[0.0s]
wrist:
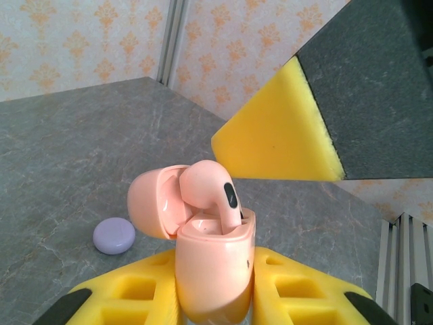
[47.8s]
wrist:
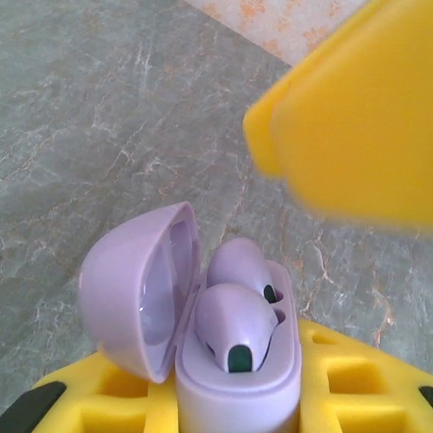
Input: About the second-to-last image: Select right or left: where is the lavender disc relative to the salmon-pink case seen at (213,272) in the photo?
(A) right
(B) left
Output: B
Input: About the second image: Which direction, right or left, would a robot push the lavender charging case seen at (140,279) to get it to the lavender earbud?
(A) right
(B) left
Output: A
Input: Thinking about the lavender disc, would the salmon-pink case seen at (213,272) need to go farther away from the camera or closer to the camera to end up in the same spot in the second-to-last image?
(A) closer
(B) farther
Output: B
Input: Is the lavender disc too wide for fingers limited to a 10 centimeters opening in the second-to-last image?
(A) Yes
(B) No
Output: B
